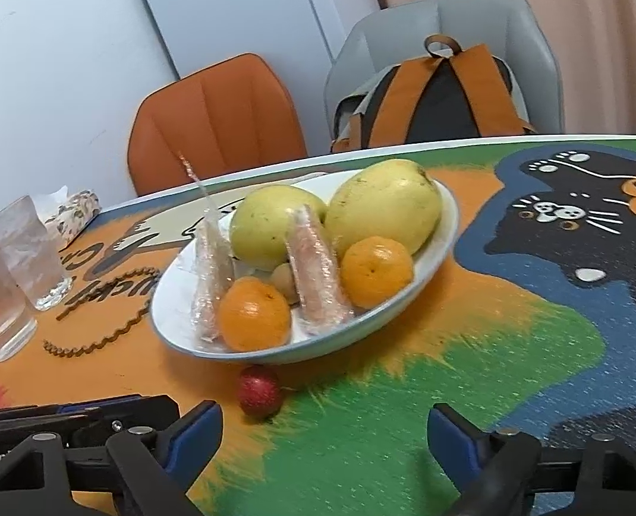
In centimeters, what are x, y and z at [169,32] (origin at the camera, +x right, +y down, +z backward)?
(-43.9, -68.2, -115.2)

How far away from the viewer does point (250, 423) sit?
0.709 ft

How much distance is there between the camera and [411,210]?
0.811 ft

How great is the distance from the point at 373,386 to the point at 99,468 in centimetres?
15.5

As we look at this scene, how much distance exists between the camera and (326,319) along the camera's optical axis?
0.223 m

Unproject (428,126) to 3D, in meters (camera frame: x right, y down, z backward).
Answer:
(0.176, -0.215, -0.679)

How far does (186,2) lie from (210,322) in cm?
118.2

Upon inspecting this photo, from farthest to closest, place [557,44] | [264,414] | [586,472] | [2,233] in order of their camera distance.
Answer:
[557,44]
[2,233]
[264,414]
[586,472]

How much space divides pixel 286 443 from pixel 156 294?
145 millimetres

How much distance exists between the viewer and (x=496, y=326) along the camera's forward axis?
0.712 ft

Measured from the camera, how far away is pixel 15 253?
16.24 inches

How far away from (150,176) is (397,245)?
41.05 inches

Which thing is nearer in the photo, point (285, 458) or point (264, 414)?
point (285, 458)

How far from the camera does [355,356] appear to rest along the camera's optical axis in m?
0.235

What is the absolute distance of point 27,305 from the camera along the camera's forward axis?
428 mm

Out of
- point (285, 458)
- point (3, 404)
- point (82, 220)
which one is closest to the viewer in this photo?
point (285, 458)

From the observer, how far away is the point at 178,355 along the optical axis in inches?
11.41

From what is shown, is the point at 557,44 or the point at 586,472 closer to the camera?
the point at 586,472

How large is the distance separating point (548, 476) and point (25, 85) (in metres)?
1.169

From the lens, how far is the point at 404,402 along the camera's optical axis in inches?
7.78

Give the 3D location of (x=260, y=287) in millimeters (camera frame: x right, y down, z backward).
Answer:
(-32, 16, -243)

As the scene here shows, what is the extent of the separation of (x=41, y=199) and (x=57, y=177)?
28.8 centimetres
